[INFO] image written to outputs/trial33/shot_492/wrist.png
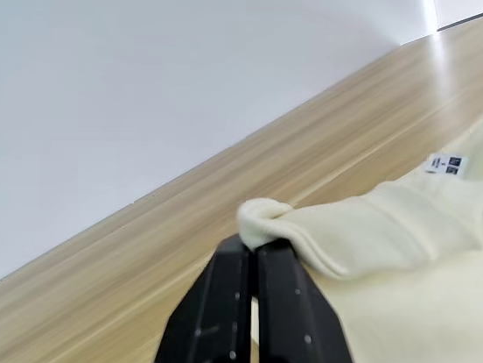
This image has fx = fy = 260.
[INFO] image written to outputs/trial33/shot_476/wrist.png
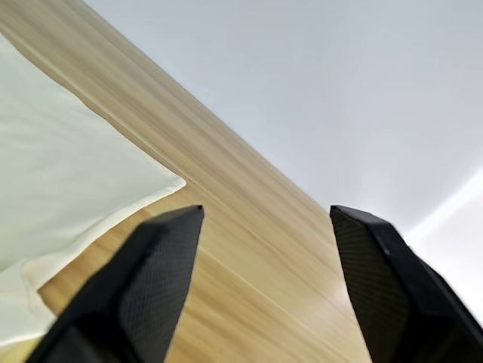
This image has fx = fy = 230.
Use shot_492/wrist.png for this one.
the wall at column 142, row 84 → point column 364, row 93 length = 43 cm
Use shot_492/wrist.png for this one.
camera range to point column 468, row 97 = 35 cm
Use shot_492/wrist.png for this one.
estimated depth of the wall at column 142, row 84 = 52 cm
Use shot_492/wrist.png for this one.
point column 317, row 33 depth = 63 cm
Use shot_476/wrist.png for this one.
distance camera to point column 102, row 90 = 35 cm
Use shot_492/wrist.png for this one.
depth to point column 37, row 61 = 47 cm
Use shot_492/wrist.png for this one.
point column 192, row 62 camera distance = 55 cm
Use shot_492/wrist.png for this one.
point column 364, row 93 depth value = 53 cm
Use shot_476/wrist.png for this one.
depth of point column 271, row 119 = 61 cm
